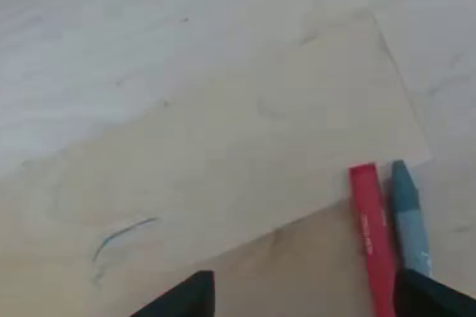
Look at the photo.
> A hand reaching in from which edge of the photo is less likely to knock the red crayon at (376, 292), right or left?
left
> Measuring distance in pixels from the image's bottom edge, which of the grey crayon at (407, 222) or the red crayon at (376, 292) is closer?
the red crayon
